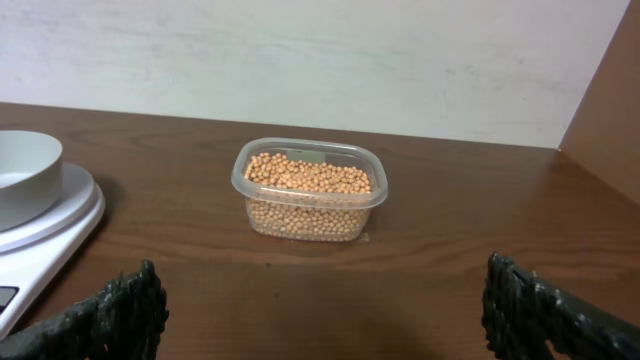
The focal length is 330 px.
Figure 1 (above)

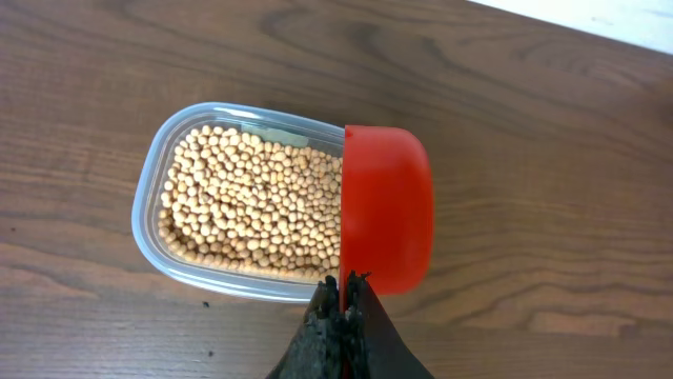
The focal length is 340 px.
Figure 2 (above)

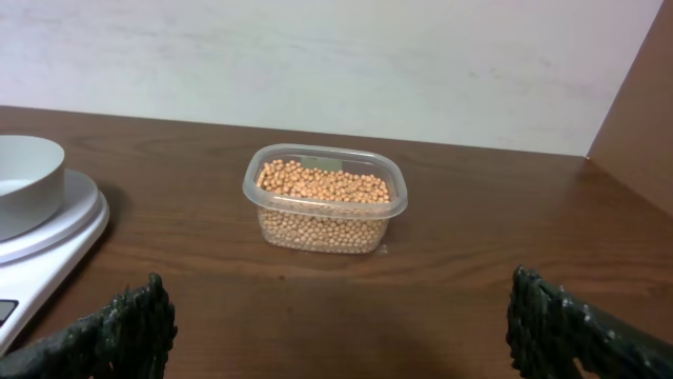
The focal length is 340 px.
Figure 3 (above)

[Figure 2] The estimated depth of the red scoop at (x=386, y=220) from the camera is 10 cm.
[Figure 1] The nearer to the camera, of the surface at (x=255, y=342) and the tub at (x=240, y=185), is the surface at (x=255, y=342).
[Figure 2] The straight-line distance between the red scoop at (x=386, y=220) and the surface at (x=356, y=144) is 3 cm.
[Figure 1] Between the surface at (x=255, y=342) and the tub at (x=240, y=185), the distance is 14 cm.
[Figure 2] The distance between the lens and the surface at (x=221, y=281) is 20 cm.
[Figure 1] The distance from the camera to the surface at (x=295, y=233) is 34 cm.
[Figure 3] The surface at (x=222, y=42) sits 53 cm from the camera.
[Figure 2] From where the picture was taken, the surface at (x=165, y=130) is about 21 cm away.
